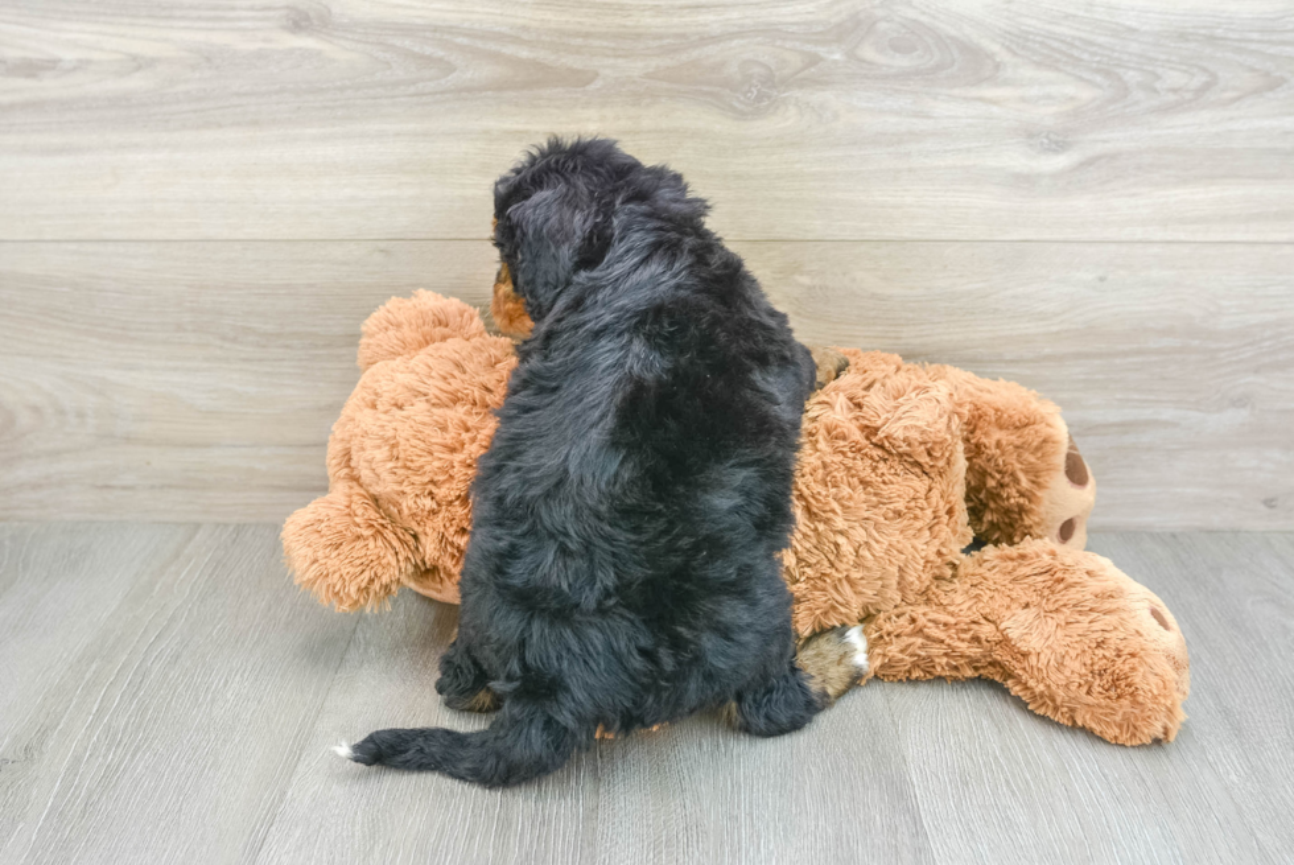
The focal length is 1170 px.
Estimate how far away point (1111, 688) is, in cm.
70.3
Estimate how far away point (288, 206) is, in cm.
83.3
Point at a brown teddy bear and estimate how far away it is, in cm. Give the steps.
Pixel: (844, 536)
Opposite edges: (336, 424), (1167, 609)
Size in the image = sqrt((1167 - 336)^2 + (609 - 424)^2) = 851 px
Real size: about 53.6 cm
Depth = focal length * real size / size in the image = 1170 * 53.6 / 851 = 73.7 cm
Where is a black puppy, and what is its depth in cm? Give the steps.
Pixel: (623, 482)
Opposite edges: (555, 767), (660, 171)
Size in the image = sqrt((660 - 555)^2 + (767 - 171)^2) = 605 px
Real size: about 33.3 cm
Depth = focal length * real size / size in the image = 1170 * 33.3 / 605 = 64.4 cm
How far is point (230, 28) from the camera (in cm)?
78.9
